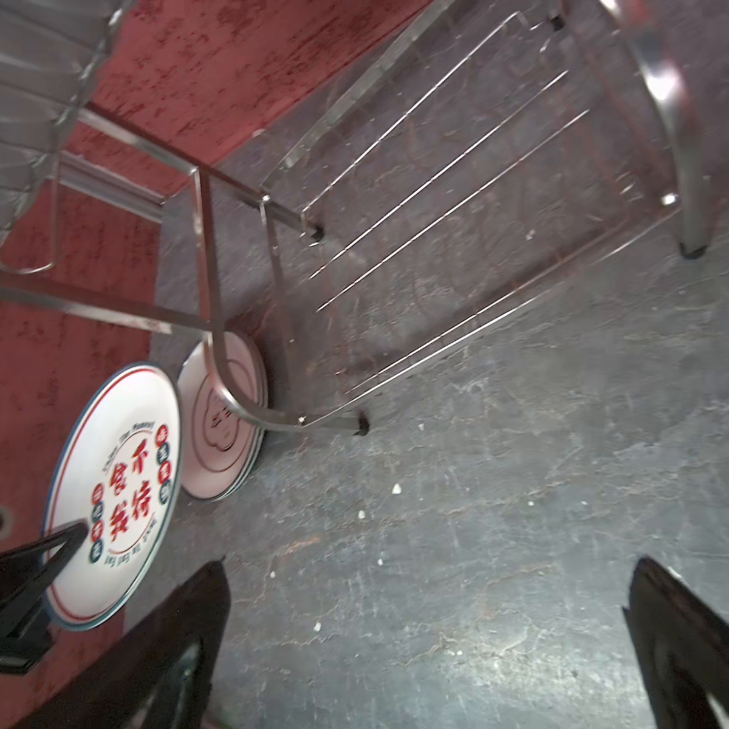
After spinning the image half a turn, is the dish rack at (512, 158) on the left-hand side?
yes
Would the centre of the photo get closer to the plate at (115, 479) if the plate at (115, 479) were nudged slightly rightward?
yes
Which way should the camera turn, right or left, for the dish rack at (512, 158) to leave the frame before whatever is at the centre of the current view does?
left
